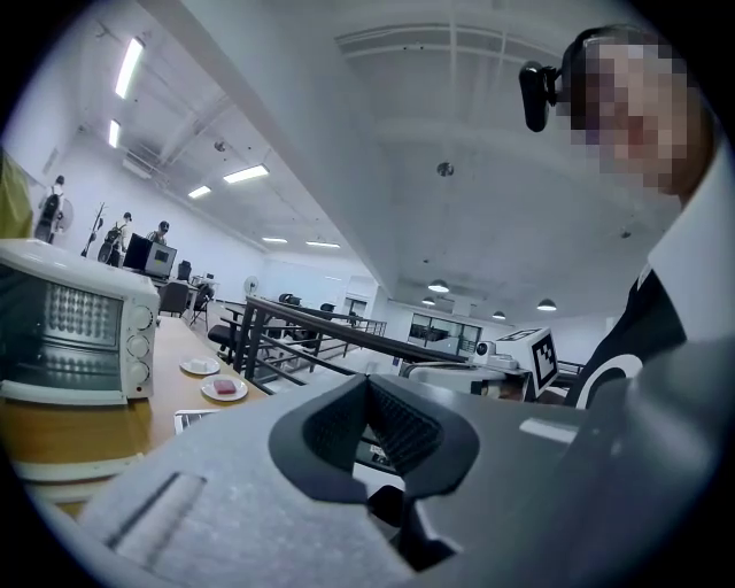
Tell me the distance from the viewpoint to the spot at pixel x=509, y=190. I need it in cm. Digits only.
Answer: 207.7
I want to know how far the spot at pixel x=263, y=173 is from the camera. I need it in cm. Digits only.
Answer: 234.7
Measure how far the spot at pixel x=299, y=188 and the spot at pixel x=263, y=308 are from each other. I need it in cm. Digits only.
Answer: 343.0
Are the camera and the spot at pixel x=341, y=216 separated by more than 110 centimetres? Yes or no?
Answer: yes
